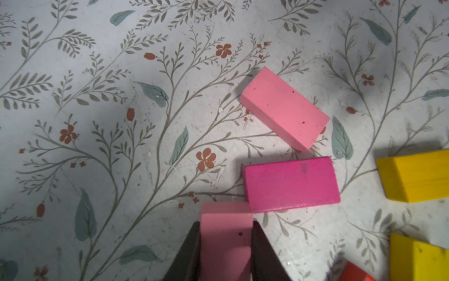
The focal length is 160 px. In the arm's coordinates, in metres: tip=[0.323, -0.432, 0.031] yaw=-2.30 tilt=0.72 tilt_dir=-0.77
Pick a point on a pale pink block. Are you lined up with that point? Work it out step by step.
Pale pink block: at (284, 110)
Spot straight below the gripper: (224, 229)
Offset right in the picture ≈ 0.044 m
Offset up in the picture ≈ 0.073 m
Picture right, in the arm's axes = (cos(yaw), sin(yaw)) = (cos(-2.30), sin(-2.30)) = (-0.666, -0.746)
Picture up, in the arm's axes = (-sin(yaw), cos(yaw)) = (0.746, -0.666)
Move = offset right * picture right + offset up * picture up = 0.044 * (-0.666, -0.746) + 0.073 * (0.746, -0.666) = (0.025, -0.081) m
Target = tip + move = (0.323, -0.432) + (0.025, -0.081) = (0.348, -0.513) m
Length of the move = sqrt(0.025^2 + (-0.081)^2) = 0.085 m
Lined up (within 0.02 m)? 0.085 >= 0.02, so no
